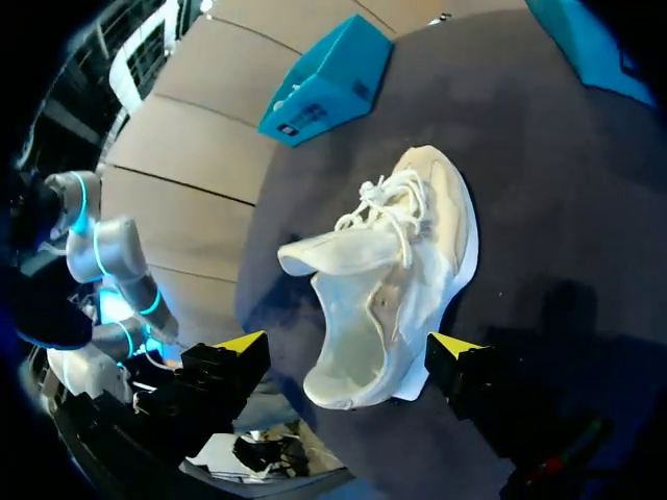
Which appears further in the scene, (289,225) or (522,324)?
(289,225)

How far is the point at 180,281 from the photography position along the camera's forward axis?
147.2 centimetres

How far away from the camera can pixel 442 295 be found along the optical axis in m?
0.178

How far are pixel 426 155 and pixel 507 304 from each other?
168 millimetres

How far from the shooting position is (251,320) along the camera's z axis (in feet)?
2.079

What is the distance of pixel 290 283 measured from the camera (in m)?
0.473

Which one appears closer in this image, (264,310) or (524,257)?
(524,257)

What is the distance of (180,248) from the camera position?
4.477 feet

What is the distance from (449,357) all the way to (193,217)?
1.712 meters

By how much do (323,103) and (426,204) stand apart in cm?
36.2

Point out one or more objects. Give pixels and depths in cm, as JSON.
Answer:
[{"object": "shoe", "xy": [396, 282], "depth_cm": 15.3}]

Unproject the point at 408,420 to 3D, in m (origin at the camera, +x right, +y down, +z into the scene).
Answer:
(0.074, 0.202, 0.208)

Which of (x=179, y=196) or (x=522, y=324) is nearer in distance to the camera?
(x=522, y=324)

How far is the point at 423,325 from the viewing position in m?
0.174

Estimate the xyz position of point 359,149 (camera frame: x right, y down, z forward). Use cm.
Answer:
(2.1, -20.4, 38.3)

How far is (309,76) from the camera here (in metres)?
0.589

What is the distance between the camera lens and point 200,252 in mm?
1471

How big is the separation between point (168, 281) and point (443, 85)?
209.0 centimetres
